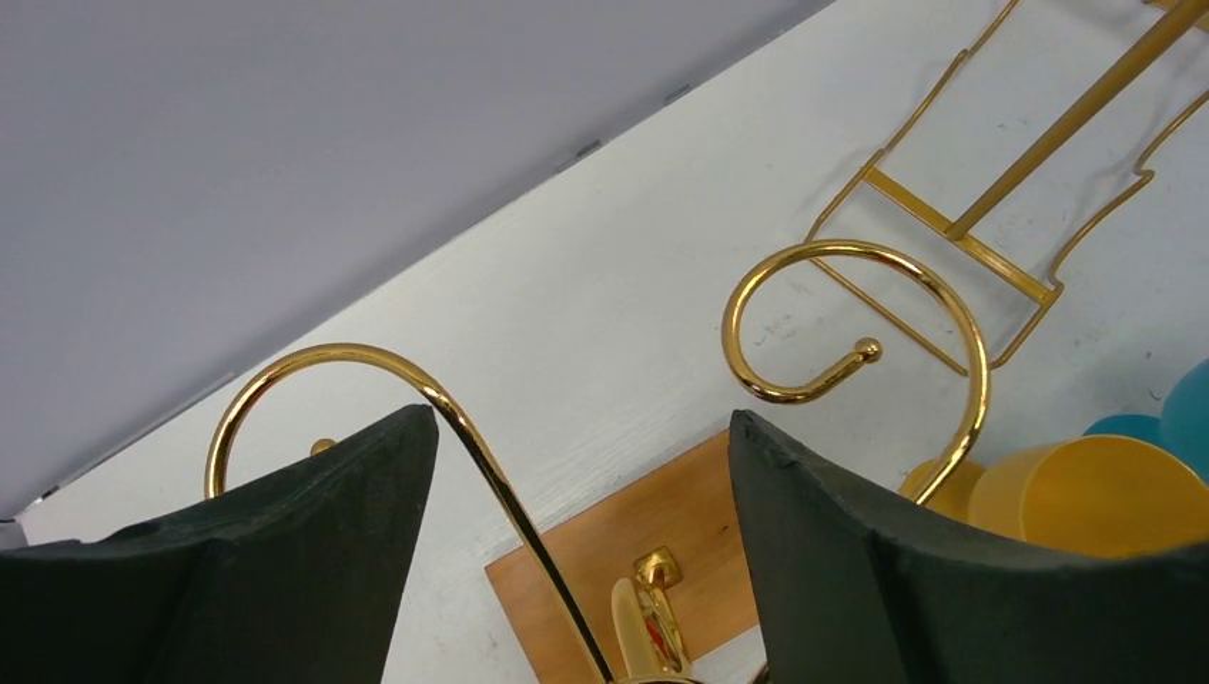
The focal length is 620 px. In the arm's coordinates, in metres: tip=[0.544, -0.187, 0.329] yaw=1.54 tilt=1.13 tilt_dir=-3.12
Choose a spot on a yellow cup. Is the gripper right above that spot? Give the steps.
Yellow cup: at (1094, 495)
Going straight down, the gripper lands at: (641, 473)
Gap right in the image ≈ 0.230 m
Gap up in the image ≈ -0.014 m
Image right, in the arm's axes = (cos(yaw), sin(yaw)) = (cos(1.54), sin(1.54)) = (0.031, 1.000)
Image up, in the arm's axes = (-sin(yaw), cos(yaw)) = (-1.000, 0.031)
Move = gap right · image right + gap up · image up = 0.230 · (0.031, 1.000) + (-0.014) · (-1.000, 0.031) = (0.021, 0.230) m
Goal = tip + move = (0.544, -0.187) + (0.021, 0.230) = (0.565, 0.043) m
Distance to move = √(0.021² + 0.230²) = 0.231 m
Lined up (within 0.02 m)? 0.231 ≥ 0.02, so no
